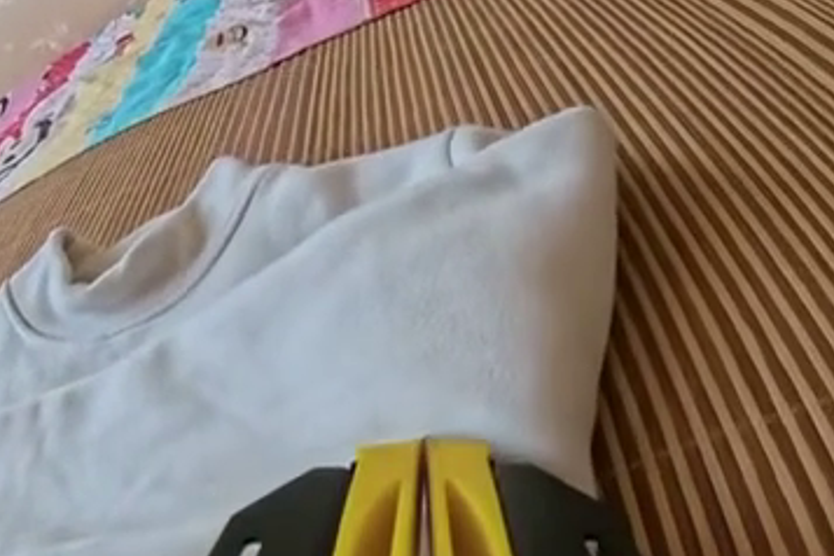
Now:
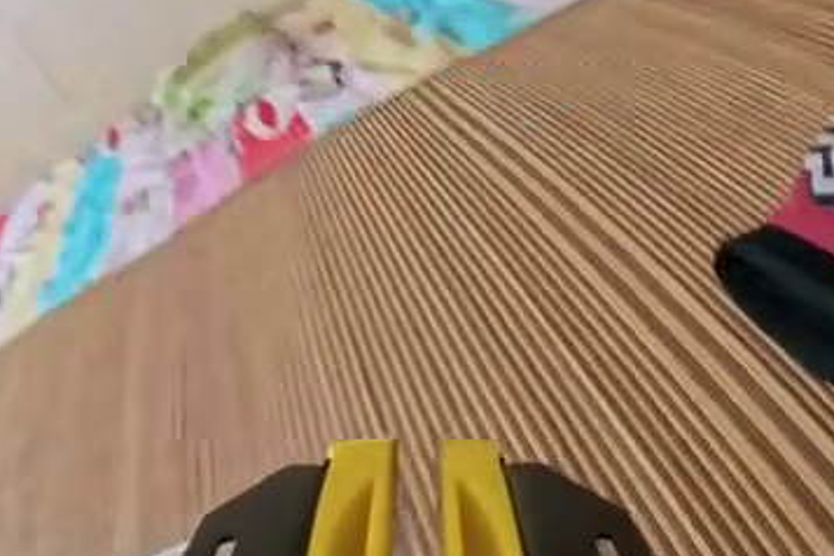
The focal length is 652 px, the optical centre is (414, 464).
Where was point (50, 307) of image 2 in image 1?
[100, 138]
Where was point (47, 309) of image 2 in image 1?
[97, 141]
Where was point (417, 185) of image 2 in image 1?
[641, 34]
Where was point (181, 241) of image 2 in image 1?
[277, 74]
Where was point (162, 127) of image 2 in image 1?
out of view
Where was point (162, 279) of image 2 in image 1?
[242, 111]
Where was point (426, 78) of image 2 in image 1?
out of view
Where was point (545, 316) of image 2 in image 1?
out of view
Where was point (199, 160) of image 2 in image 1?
out of view
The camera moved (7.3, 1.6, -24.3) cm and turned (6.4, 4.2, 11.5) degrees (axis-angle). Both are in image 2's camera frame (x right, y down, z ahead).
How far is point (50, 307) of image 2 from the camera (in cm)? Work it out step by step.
Match in image 1: (100, 138)
Lens distortion: too large to triangulate
Depth by eye: about 101.8 cm
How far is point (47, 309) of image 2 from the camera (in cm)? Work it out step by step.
Match in image 1: (97, 141)
Lens distortion: too large to triangulate
Depth by eye: about 101.5 cm
